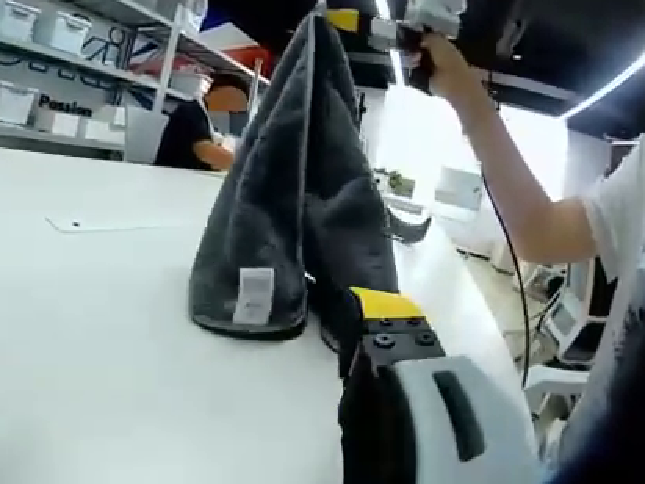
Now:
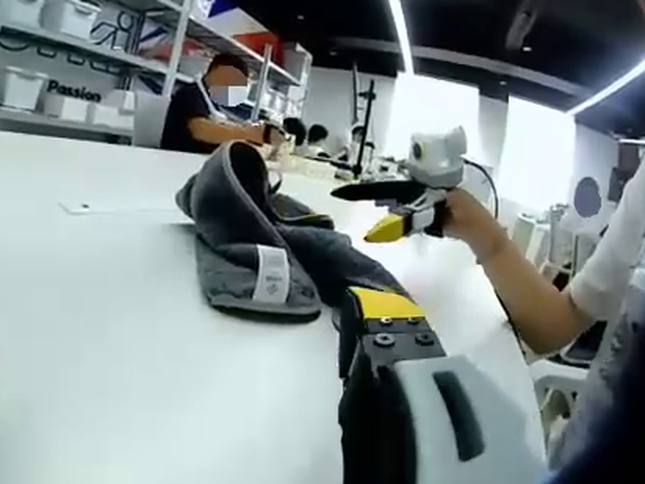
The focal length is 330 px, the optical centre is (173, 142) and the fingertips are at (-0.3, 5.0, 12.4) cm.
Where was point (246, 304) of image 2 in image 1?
[227, 325]
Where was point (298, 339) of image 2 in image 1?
[282, 354]
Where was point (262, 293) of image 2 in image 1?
[241, 317]
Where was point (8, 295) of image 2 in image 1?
[1, 308]
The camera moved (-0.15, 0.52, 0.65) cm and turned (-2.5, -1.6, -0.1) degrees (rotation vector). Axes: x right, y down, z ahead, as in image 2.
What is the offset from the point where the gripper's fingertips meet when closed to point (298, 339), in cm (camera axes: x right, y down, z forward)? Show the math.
In image 1: (282, 354)
Lens distortion: too large to triangulate
Estimated depth ≈ 21.1 cm
Right of the camera ≈ 9.7 cm
Down from the camera ≈ 15.3 cm
From the fingertips = (right, down, depth) - fingertips = (9.7, 15.3, 21.1) - (-0.3, 5.0, 12.4) = (10.0, 10.3, 8.7) cm
Would the fingertips close on that exact spot? no
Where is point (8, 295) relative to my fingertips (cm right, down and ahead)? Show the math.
In image 1: (1, 308)
Lens distortion: too large to triangulate
Estimated depth ≈ 19.8 cm
Right of the camera ≈ -11.9 cm
Down from the camera ≈ 11.0 cm
From the fingertips = (right, down, depth) - fingertips = (-11.9, 11.0, 19.8) - (-0.3, 5.0, 12.4) = (-11.6, 6.0, 7.4) cm
Would the fingertips close on that exact spot? no
